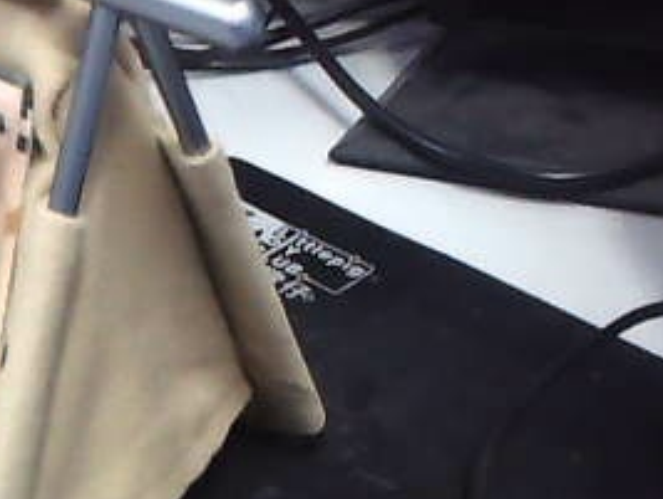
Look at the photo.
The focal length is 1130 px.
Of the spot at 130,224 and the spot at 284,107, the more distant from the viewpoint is the spot at 284,107.
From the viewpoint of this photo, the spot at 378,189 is 16.6 inches away.
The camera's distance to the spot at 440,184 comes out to 16.8 inches.
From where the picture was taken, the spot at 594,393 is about 12.8 inches away.
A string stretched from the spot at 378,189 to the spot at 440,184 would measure 0.9 inches.
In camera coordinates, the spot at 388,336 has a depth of 13.5 inches.
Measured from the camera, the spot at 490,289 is 14.4 inches away.
